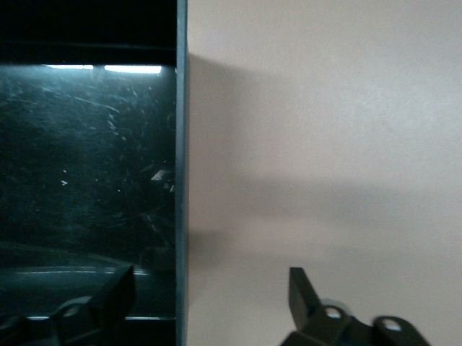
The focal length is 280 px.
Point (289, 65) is 0.0 cm above the table.
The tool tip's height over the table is 6.3 cm.
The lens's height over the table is 21.5 cm.
